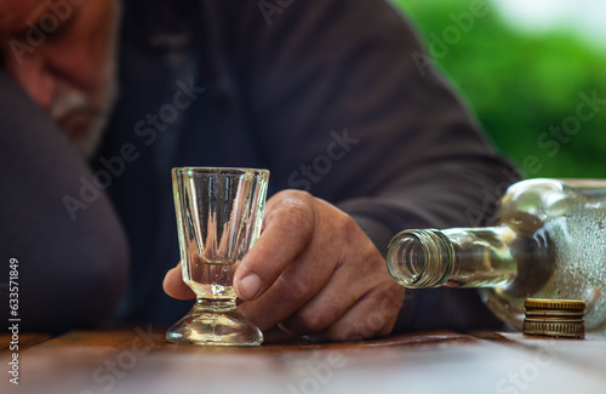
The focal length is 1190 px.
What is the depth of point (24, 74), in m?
0.81
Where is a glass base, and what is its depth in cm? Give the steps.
Position in the image: (215, 326)
Endpoints: (172, 325), (259, 330)
Size in the image = sqrt((259 - 172)**2 + (330 - 325)**2) = 87 px
Real size ~ 4.6 cm
Distance from the camera = focal length * real size / size in the image = 1190 * 4.6 / 87 = 62.9 cm
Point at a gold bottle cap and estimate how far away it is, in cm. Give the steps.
Position in the image: (554, 318)
Endpoints: (526, 315), (583, 321)
Size in the image = sqrt((583 - 526)**2 + (321 - 315)**2) = 57 px
Real size ~ 3.2 cm
Distance from the camera = focal length * real size / size in the image = 1190 * 3.2 / 57 = 66.8 cm
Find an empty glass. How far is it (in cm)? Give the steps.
Position in the image: (216, 249)
Endpoints: (211, 344), (219, 167)
Size in the image = sqrt((219 - 211)**2 + (344 - 167)**2) = 177 px
Real size ~ 9.2 cm
Distance from the camera = focal length * real size / size in the image = 1190 * 9.2 / 177 = 61.9 cm
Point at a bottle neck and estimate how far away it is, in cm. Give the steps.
Position in the image: (453, 257)
Endpoints: (387, 260), (514, 256)
Size in the image = sqrt((514 - 387)**2 + (260 - 256)**2) = 127 px
Real size ~ 6.7 cm
Distance from the camera = focal length * real size / size in the image = 1190 * 6.7 / 127 = 62.8 cm
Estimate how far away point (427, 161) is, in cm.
86.6
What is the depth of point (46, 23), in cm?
82.7
